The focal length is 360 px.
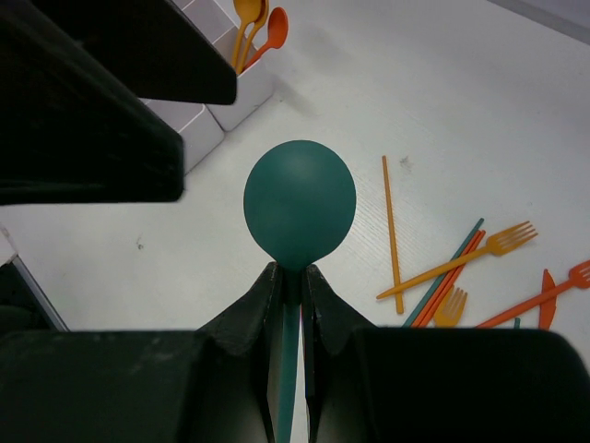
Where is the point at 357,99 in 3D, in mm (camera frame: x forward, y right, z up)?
(480, 87, 160)

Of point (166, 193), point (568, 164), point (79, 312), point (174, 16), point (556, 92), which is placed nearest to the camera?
point (166, 193)

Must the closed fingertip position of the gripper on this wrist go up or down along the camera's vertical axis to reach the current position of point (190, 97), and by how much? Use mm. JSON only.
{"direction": "up", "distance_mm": 66}

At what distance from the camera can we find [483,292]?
376mm

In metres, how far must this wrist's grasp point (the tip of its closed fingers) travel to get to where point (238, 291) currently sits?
0.30

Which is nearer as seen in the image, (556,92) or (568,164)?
(568,164)

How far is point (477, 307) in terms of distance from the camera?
372 mm

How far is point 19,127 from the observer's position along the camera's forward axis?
59 millimetres

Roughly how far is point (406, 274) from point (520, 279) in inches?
4.50

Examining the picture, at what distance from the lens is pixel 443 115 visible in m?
0.45

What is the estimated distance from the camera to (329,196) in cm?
12.7

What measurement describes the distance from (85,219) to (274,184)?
478mm

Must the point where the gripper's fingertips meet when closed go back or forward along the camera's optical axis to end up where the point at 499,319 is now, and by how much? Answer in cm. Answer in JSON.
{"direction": "forward", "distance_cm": 21.1}

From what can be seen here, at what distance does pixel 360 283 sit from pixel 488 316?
0.13 meters

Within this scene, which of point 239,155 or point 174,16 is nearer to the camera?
point 174,16

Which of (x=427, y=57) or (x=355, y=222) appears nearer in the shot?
(x=355, y=222)

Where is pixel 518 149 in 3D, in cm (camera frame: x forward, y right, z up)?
(41.4, 26.1, 8.1)

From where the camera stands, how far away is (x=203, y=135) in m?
0.47

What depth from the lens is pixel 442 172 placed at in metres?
0.42

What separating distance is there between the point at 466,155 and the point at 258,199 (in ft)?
1.22

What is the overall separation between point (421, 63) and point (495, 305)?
315 mm

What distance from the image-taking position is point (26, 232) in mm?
526

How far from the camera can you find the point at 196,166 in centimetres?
49.9

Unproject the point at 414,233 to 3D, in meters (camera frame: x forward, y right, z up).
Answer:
(0.409, 0.138, -0.016)

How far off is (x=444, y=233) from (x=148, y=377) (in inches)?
16.28

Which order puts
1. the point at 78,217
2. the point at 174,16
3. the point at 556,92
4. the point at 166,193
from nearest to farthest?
the point at 166,193 → the point at 174,16 → the point at 556,92 → the point at 78,217

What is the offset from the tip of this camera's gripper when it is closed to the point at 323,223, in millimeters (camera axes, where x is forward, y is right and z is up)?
(-22, 11, 19)
